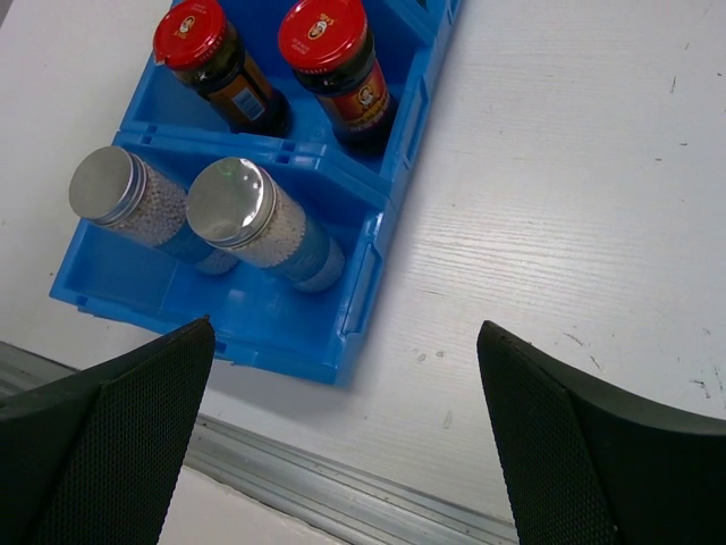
Input: i need the depth for the spot at (167, 302)
Output: The spot at (167, 302) sits about 45.6 centimetres away.
Input: The cylinders at (255, 223) to the jars at (340, 61), how far?
Output: About 13.1 centimetres, straight-line.
Input: please estimate depth for the jars at (340, 61)
Output: Its depth is about 30.6 centimetres.
Input: Which is more close to camera, the cylinders at (255, 223) or the spot at (700, 199)?
Output: That's the cylinders at (255, 223).
